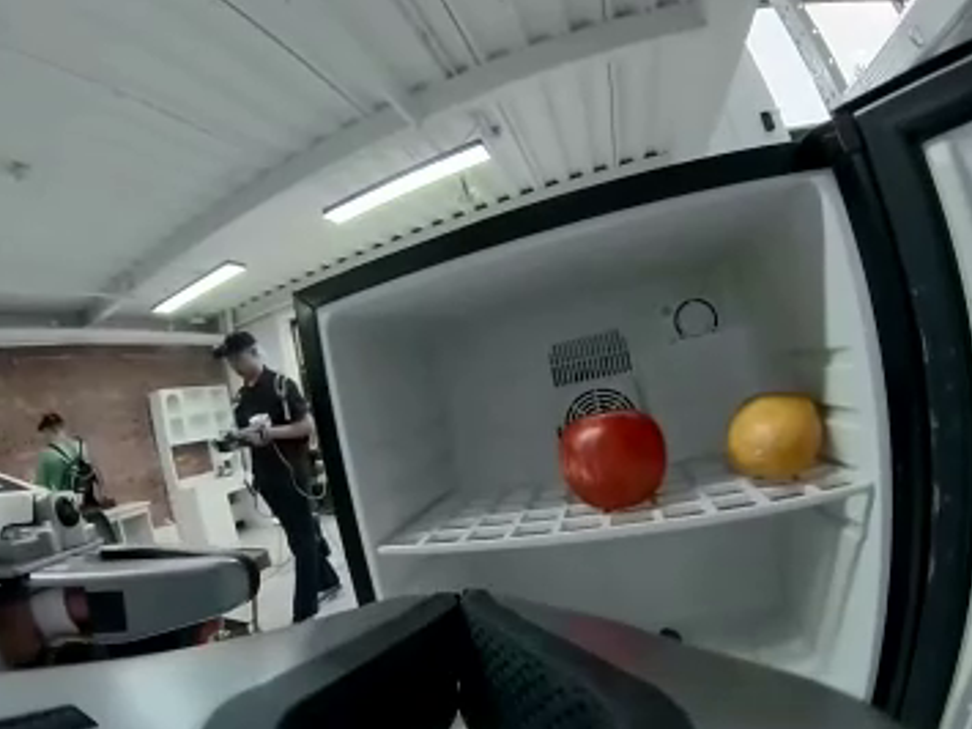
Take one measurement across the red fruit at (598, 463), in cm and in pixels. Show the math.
True span ≈ 7.6 cm
Opposite edges: (561, 471), (666, 450)
Span in pixels = √((666 - 561)² + (471 - 450)²) = 107 px
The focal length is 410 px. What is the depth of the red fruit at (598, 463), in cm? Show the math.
Depth = focal length · true span / span in pixels = 410 · 7.6 / 107 = 29.1 cm
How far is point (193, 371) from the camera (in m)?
4.299
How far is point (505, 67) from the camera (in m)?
1.904
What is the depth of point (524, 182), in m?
3.473
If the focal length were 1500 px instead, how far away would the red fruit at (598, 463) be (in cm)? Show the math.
Depth = focal length · true span / span in pixels = 1500 · 7.6 / 107 = 106.5 cm
